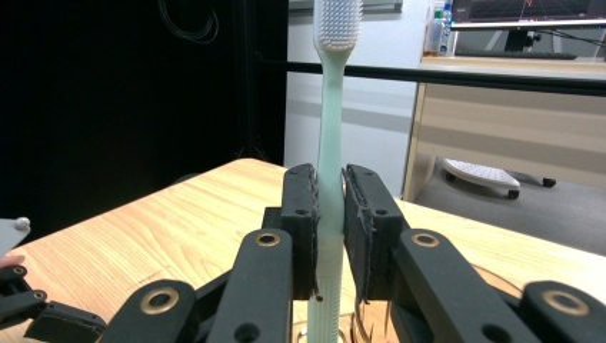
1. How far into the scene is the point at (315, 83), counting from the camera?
159 cm.
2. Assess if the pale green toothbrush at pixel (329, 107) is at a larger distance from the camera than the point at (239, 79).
No.
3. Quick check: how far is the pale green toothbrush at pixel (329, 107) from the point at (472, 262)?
28 cm.
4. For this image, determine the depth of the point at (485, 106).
127 cm.
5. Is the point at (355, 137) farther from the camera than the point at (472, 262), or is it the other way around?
The point at (355, 137).
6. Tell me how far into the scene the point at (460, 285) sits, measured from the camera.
6 cm.
